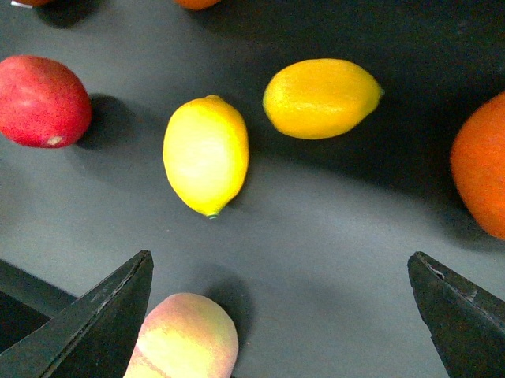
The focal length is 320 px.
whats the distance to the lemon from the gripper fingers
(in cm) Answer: About 13.5cm.
